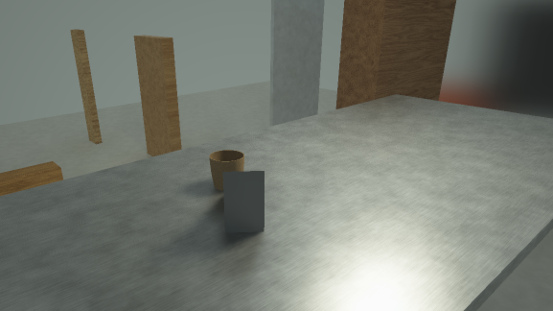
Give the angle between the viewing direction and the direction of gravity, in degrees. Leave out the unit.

71

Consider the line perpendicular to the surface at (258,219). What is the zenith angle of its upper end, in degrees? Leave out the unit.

90

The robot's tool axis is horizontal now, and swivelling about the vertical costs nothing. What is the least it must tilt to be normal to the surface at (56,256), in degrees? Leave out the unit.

90

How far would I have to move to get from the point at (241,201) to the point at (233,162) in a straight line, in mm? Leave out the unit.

179

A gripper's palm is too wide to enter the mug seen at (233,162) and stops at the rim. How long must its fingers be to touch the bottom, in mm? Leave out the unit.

69

